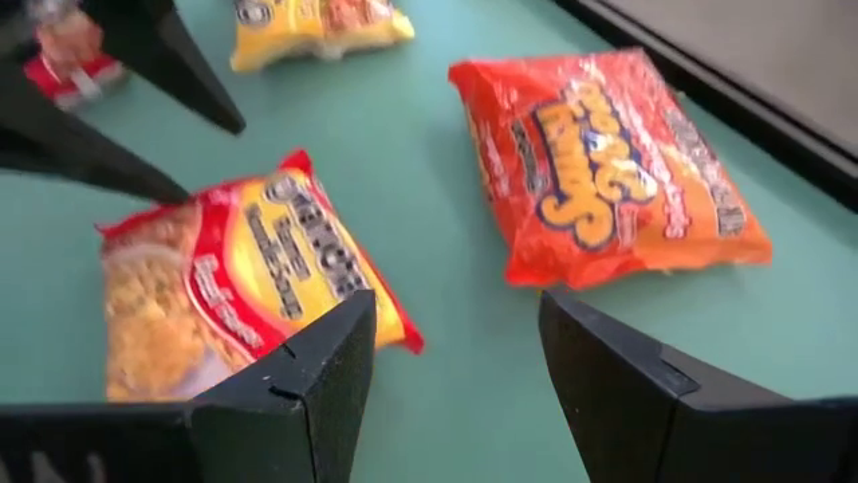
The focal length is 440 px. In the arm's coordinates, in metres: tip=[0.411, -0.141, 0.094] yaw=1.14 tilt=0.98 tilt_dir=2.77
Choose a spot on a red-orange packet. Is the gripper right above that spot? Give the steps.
Red-orange packet: at (603, 161)
Where the gripper would land: (473, 413)
Gap right in the image ≈ 0.065 m
Gap up in the image ≈ 0.097 m
Image right, in the arm's axes = (cos(yaw), sin(yaw)) = (cos(1.14), sin(1.14)) = (0.418, 0.909)
Image up, in the arm's axes = (-sin(yaw), cos(yaw)) = (-0.909, 0.418)
Move = gap right · image right + gap up · image up = 0.065 · (0.418, 0.909) + 0.097 · (-0.909, 0.418) = (-0.061, 0.100) m
Goal = tip + move = (0.411, -0.141) + (-0.061, 0.100) = (0.350, -0.041) m
Length of the move = √((-0.061)² + 0.100²) = 0.117 m
Lined up (within 0.02 m)? 0.117 ≥ 0.02, so no
